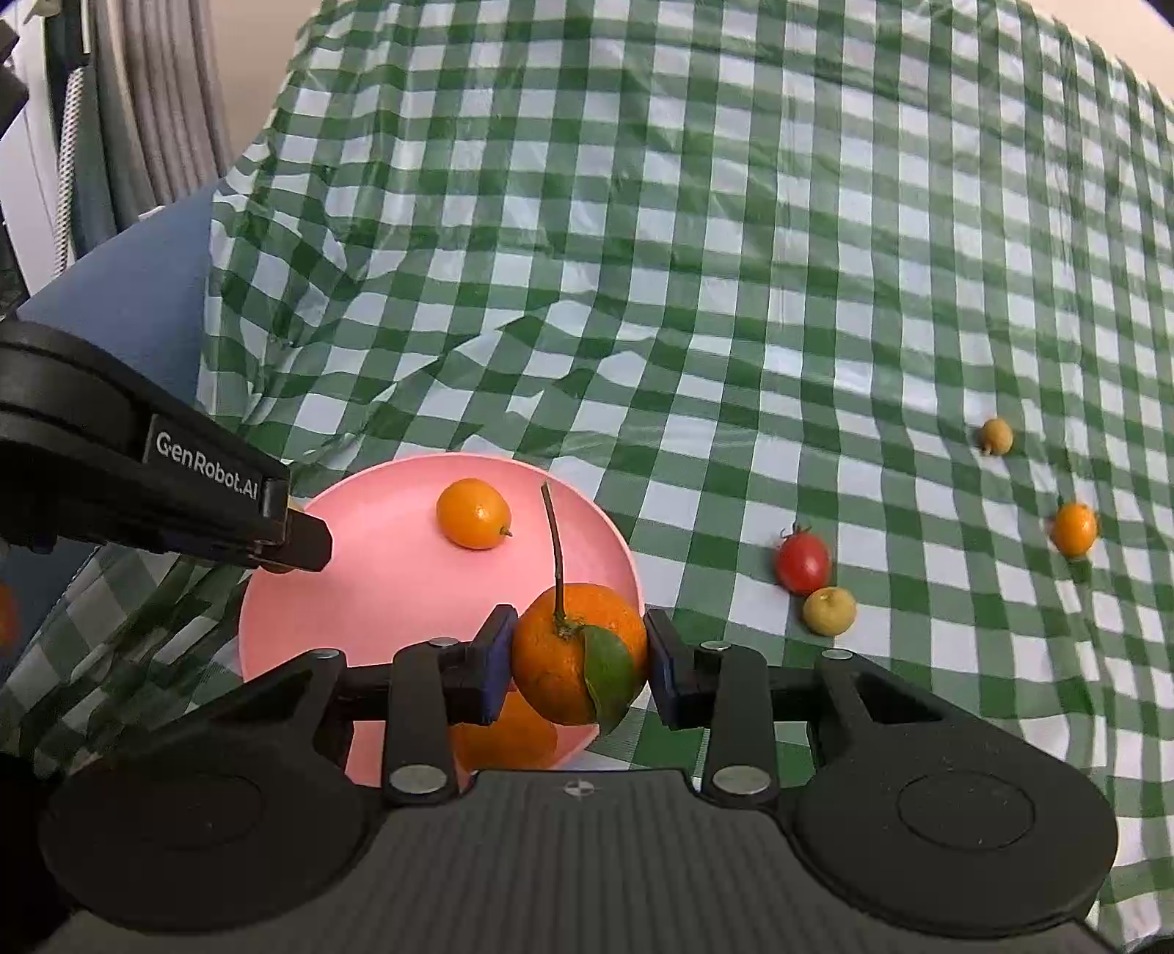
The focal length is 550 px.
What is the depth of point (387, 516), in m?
0.302
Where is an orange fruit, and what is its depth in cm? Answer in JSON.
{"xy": [470, 511], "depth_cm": 28.2}
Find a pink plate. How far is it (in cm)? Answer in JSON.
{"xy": [393, 588], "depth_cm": 27.3}
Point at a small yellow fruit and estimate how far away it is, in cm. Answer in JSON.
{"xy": [996, 439], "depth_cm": 34.5}
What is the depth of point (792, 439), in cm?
36.1
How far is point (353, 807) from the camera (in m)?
0.049
